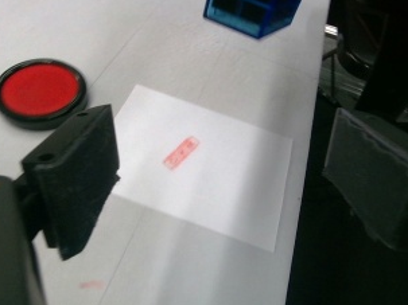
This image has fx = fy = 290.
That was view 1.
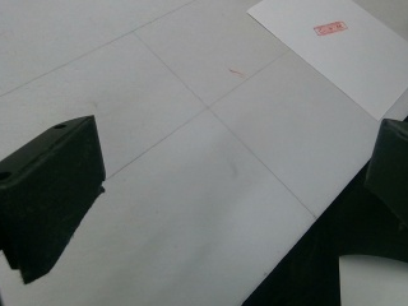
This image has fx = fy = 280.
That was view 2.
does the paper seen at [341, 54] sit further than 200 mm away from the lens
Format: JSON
{"answer": true}
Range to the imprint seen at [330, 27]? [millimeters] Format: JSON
{"answer_mm": 255}
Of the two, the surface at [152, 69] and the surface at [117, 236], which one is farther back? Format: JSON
{"answer": "surface at [152, 69]"}
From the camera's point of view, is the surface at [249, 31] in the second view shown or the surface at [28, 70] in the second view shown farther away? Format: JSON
{"answer": "surface at [249, 31] in the second view shown"}
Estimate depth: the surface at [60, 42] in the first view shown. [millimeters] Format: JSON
{"answer_mm": 279}
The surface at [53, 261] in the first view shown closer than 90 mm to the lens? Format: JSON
{"answer": false}
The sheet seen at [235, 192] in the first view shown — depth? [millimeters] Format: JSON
{"answer_mm": 225}
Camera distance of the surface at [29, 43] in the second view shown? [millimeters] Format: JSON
{"answer_mm": 210}
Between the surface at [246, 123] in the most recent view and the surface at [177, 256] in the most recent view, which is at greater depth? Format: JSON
{"answer": "surface at [246, 123] in the most recent view"}
